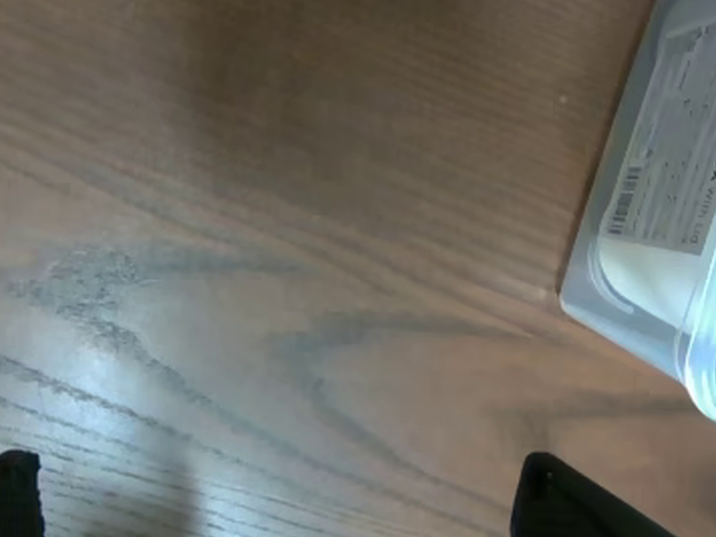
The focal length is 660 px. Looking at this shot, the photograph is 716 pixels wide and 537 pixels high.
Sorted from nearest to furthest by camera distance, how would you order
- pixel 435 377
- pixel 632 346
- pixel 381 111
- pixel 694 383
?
pixel 694 383
pixel 632 346
pixel 381 111
pixel 435 377

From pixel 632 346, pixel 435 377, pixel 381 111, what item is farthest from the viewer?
pixel 435 377

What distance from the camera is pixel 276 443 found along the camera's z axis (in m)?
0.276

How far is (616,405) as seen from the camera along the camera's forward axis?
30.9 cm

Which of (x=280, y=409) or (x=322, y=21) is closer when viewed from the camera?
(x=322, y=21)

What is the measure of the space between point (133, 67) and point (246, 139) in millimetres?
50

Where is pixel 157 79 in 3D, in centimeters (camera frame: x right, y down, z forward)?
(-7.6, -7.2, 24.1)

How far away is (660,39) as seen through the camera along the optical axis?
0.261 m

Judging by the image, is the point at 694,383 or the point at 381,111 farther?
the point at 381,111

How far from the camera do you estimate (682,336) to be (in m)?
0.198

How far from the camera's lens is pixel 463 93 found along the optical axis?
269mm

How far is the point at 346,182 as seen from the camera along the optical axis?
26.4 centimetres

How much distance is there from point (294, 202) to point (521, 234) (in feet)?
0.318

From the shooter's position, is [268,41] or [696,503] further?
[696,503]

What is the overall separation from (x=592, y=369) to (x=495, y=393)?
4.5cm

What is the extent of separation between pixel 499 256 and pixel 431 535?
0.128 metres

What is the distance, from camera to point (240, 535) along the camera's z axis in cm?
27.9

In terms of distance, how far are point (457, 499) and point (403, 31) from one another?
0.201 metres

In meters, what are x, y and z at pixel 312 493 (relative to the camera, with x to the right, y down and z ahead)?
(-0.020, 0.097, 0.283)

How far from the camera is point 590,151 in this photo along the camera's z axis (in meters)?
0.285

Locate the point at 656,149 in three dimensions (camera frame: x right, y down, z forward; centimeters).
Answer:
(10.2, -4.1, 24.0)

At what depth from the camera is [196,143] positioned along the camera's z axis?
0.248m

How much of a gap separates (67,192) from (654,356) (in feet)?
0.700
